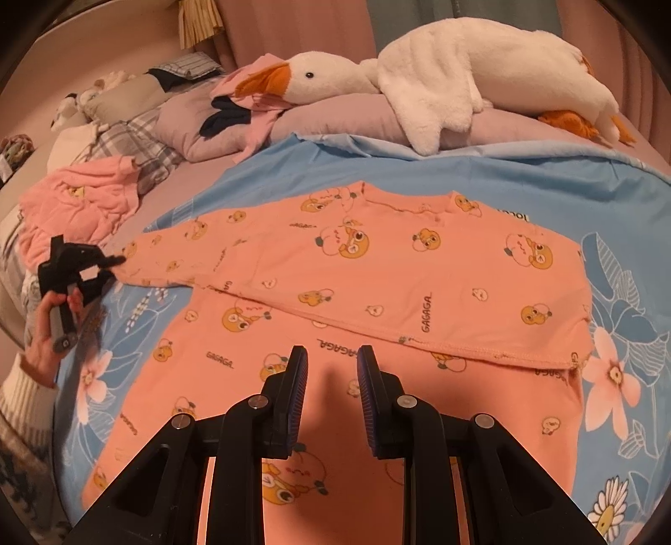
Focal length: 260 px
- Which is the far one, the surface at column 492, row 213 or the surface at column 274, row 141?
[A] the surface at column 274, row 141
[B] the surface at column 492, row 213
- A
- Which is the far one, the surface at column 148, row 352 or the surface at column 446, row 382?
[A] the surface at column 446, row 382
[B] the surface at column 148, row 352
- B
- What is the distance between the surface at column 492, row 213 and the surface at column 148, row 352, measured point to point?
[A] 14.9 inches
[B] 32.0 inches
- A
- Compute the depth of the surface at column 201, row 350 in camera coordinates.
[A] 3.6 inches
[B] 16.0 inches
[C] 7.6 inches
- C
- what is distance between the surface at column 419, row 288 and the surface at column 274, row 141
[A] 26.9 inches
[B] 17.7 inches
- B
